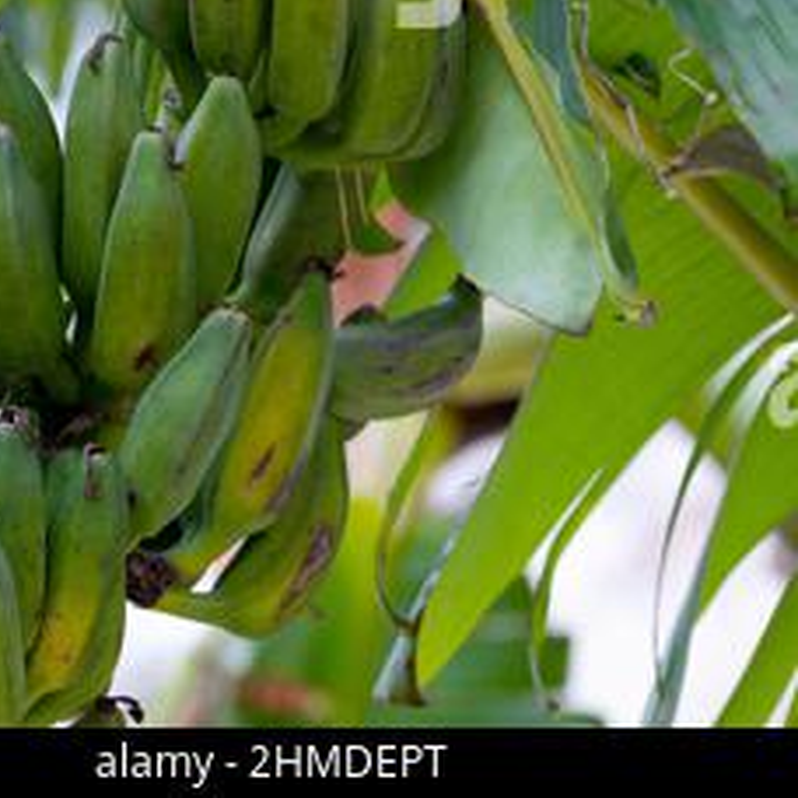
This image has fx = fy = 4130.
<question>Which of these is closer to the viewer: the large green leaf at pixel (x=596, y=407) or point (x=110, y=138)?</question>
<answer>Point (x=110, y=138)</answer>
<question>Say the depth of the unripe banana at pixel (x=267, y=432). I need it in centimeters.</question>
<answer>176 cm</answer>
<question>Quick sanity check: point (x=292, y=397) more than 90 cm out from the camera? True or false?</question>
<answer>True</answer>
<question>What's the range from the camera to point (x=57, y=211) in centimeters?</question>
<answer>174 cm</answer>
<question>What's the spatial distance between the large green leaf at pixel (x=596, y=407) and the unripe banana at pixel (x=267, y=432) in centimeters?</question>
<answer>35 cm</answer>
